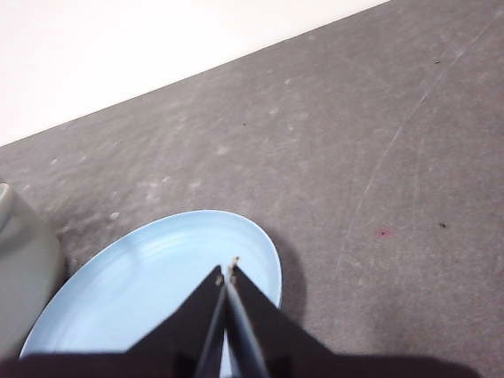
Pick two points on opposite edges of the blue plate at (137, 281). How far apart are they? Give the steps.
True size ≈ 19.1 cm
Edge pixels: (41, 314), (273, 246)
Size in the image = √((273 − 41)² + (314 − 246)²) = 242 px
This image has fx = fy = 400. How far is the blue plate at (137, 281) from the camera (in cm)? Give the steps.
Distance from the camera = focal length × true size / size in the image = 400 × 19.1 / 242 = 31.6 cm
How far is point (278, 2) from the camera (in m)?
0.685
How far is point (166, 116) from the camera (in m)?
0.652
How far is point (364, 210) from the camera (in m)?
0.304
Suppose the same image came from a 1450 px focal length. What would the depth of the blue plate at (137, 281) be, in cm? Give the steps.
Distance from the camera = focal length × true size / size in the image = 1450 × 19.1 / 242 = 114.4 cm
